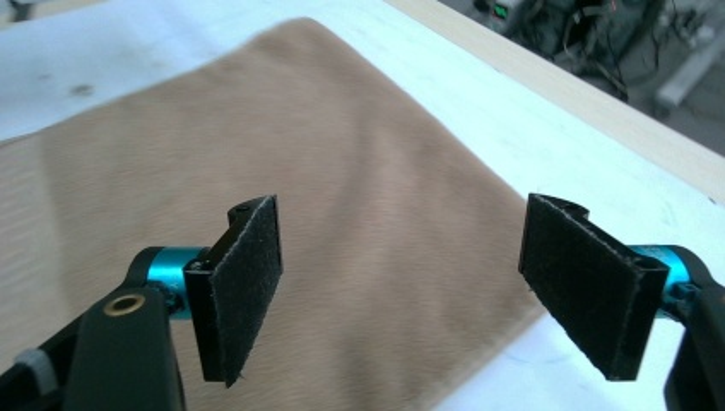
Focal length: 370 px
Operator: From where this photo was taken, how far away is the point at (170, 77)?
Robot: 361 millimetres.
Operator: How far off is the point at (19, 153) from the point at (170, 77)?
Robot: 137 millimetres.
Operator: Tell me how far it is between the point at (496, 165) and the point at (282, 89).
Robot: 202 millimetres.
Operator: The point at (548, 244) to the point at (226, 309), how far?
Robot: 77 millimetres.
